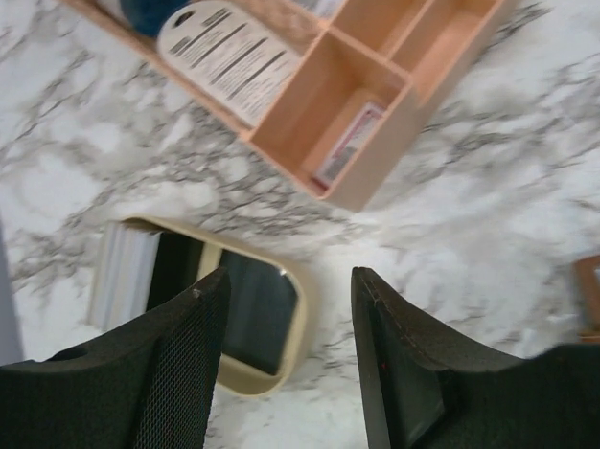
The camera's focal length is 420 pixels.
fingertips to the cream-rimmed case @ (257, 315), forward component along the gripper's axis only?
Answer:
7.7 centimeters
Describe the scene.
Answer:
A marbled white and grey surface holds a pinkish organizer with compartments, one of which has a small labelled item inside. Below it to the left is a cream-rimmed case with a dark interior, and two dark gripper fingers reach in from the bottom. Part of a brown object shows at the right edge.
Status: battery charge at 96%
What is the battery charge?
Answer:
The battery charge is 96%.
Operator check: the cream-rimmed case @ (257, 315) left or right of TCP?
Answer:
left
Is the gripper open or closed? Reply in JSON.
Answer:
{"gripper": "open"}
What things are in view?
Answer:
Pinkish compartment organizer, cream-rimmed case, labelled item, dark gripper fingers, marbled surface
